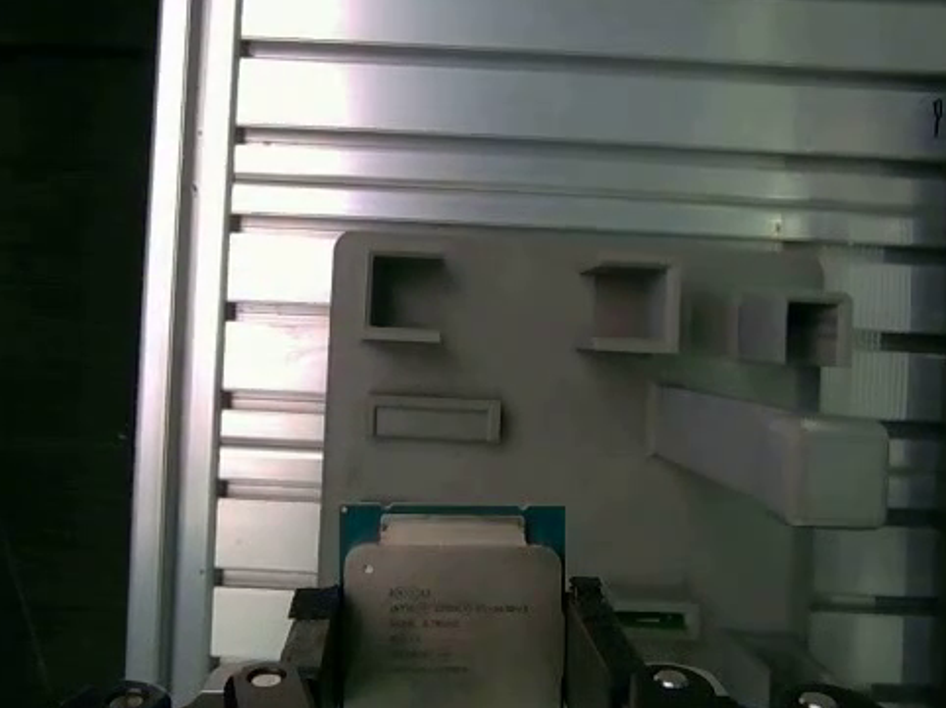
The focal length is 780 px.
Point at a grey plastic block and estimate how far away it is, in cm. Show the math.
Pixel: (811, 467)
Opposite edges: (761, 503), (777, 410)
Size in pixels = sqrt((777 - 761)^2 + (503 - 410)^2) = 94 px
Real size ≈ 2.6 cm
Depth = focal length * real size / size in pixels = 780 * 2.6 / 94 = 21.6 cm
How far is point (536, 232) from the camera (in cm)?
35.2
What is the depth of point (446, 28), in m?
0.353
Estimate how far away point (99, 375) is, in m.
1.188
